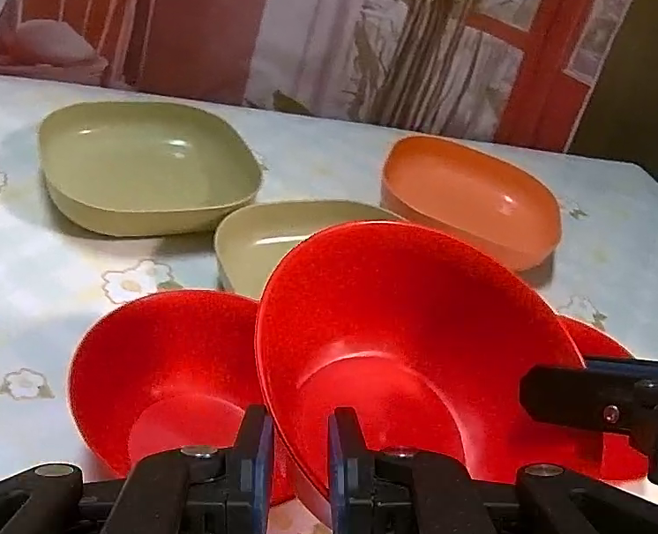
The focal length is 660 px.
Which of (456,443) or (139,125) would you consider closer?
(456,443)

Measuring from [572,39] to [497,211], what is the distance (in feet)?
0.89

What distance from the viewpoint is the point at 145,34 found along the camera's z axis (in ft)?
1.97

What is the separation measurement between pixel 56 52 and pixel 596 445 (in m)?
0.59

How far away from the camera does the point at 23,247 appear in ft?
1.20

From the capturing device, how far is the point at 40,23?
1.838ft

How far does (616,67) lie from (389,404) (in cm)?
64.1

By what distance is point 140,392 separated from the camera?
27.8cm

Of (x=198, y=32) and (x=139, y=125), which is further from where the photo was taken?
(x=198, y=32)

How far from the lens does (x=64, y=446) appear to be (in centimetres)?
27.8

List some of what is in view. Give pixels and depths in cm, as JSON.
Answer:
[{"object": "tilted red bowl", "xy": [398, 340], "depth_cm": 23.9}]

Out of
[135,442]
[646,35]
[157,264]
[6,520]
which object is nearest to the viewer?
[6,520]

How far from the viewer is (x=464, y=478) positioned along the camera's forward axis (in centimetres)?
9.5

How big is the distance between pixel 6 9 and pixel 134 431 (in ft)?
1.55

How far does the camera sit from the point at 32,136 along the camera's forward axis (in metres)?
0.46

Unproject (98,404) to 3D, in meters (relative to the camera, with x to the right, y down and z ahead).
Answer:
(-0.092, 0.055, 0.250)

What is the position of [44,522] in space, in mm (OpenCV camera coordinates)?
(-36, 33, 76)

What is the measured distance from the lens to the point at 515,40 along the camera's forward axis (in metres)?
0.66
